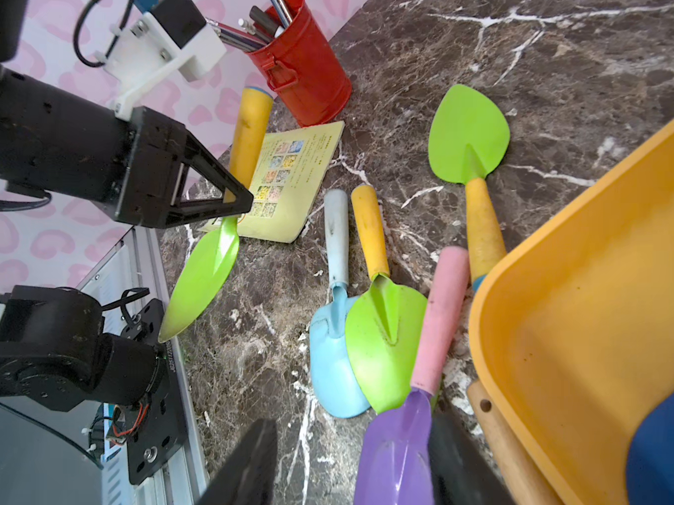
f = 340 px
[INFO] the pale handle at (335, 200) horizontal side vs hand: left
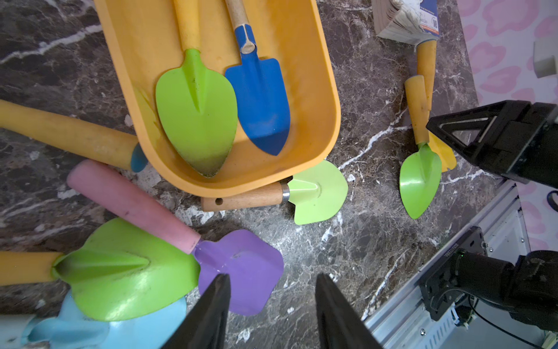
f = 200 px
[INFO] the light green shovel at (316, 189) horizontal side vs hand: right
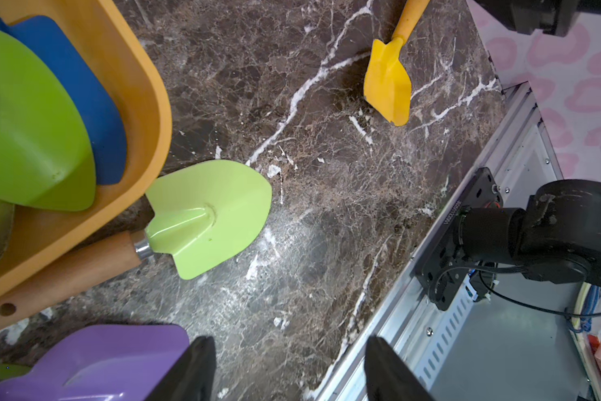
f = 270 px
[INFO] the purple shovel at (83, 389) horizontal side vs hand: left
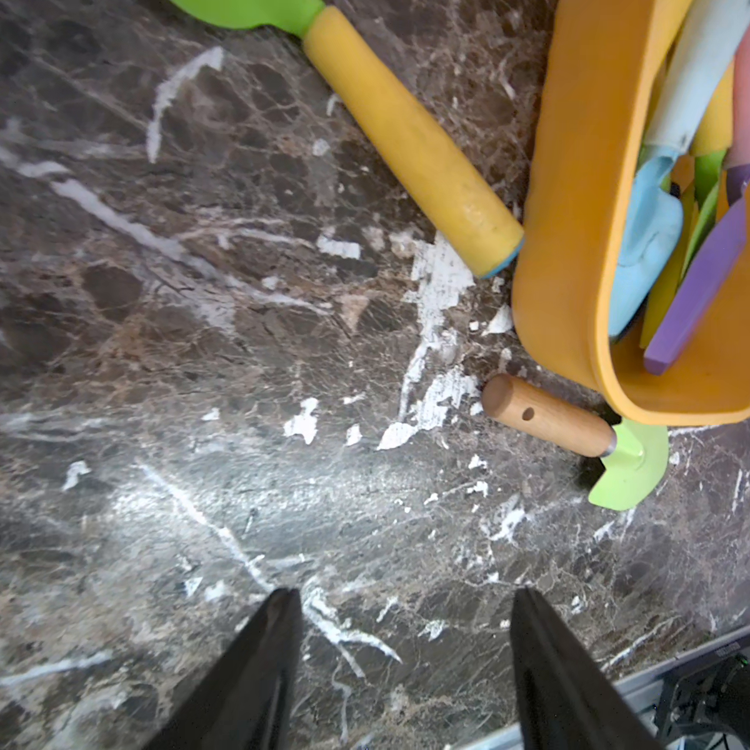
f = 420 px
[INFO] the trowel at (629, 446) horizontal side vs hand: right
